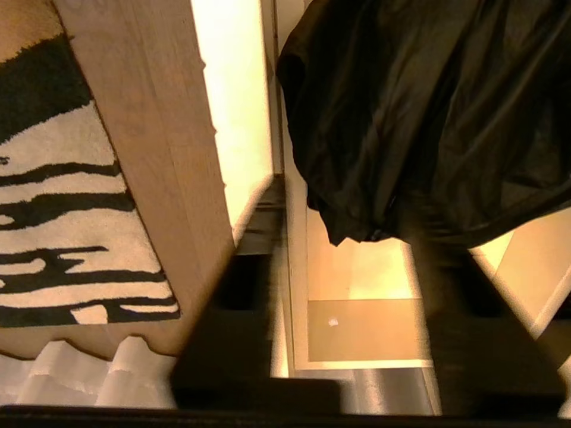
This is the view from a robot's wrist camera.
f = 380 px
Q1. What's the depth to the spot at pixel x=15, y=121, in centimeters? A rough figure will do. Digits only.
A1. 56

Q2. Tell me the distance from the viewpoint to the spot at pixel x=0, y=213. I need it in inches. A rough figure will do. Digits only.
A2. 26

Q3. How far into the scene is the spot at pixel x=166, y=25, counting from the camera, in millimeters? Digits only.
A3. 483

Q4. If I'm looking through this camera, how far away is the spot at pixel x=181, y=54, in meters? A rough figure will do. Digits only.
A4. 0.51

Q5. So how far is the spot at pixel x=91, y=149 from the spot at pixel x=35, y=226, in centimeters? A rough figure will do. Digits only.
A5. 20

